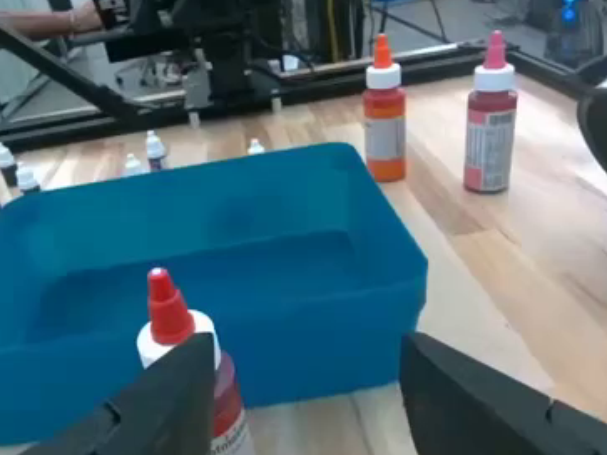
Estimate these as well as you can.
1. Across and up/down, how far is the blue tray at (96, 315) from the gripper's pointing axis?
11.8 centimetres left; 11.2 centimetres down
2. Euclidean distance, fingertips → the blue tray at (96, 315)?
29.0 centimetres
